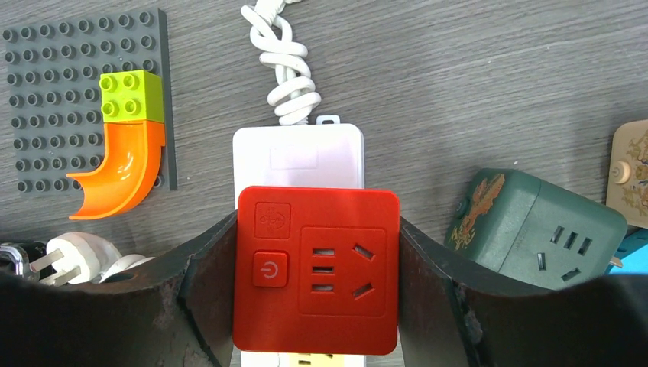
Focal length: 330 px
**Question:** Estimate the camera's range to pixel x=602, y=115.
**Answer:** Roughly 20 cm

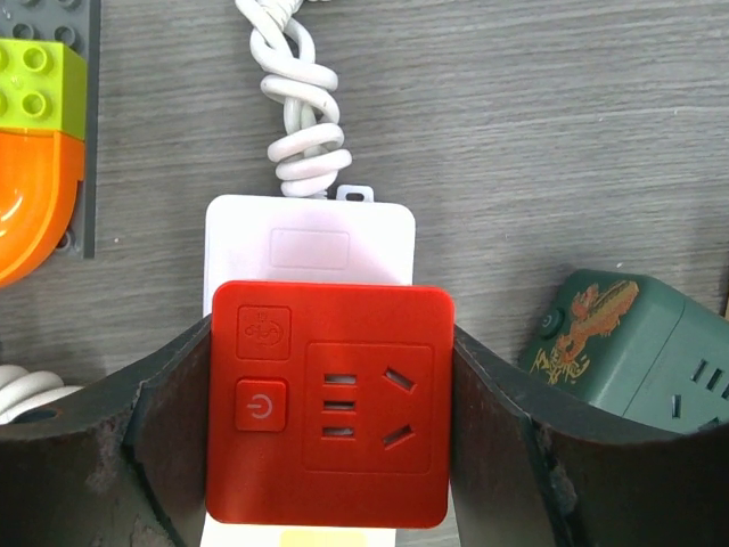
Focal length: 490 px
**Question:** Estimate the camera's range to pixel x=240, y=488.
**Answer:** Roughly 11 cm

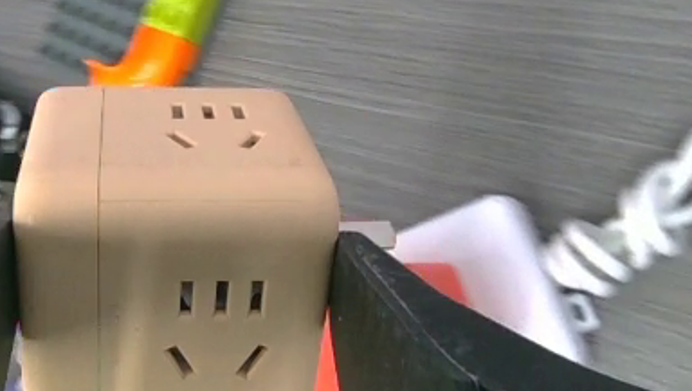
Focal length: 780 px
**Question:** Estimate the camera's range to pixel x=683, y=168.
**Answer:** Roughly 33 cm

